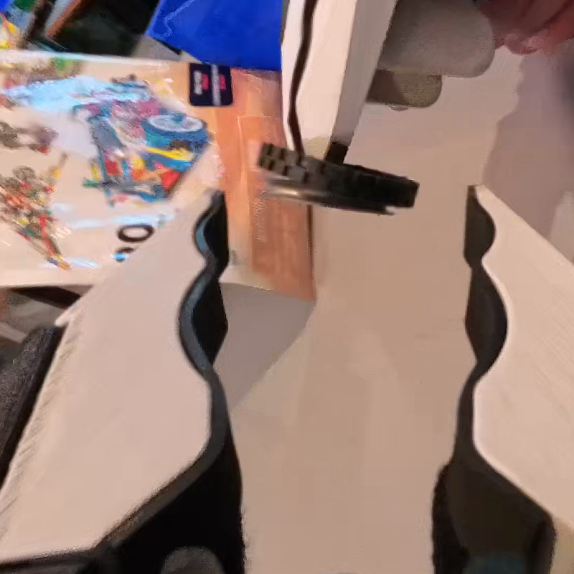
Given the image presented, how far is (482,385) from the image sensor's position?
0.078 metres

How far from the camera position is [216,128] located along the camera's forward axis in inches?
16.09

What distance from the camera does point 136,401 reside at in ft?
0.268

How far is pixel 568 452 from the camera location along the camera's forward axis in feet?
0.225

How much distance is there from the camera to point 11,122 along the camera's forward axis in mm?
390

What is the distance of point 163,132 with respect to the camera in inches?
15.96
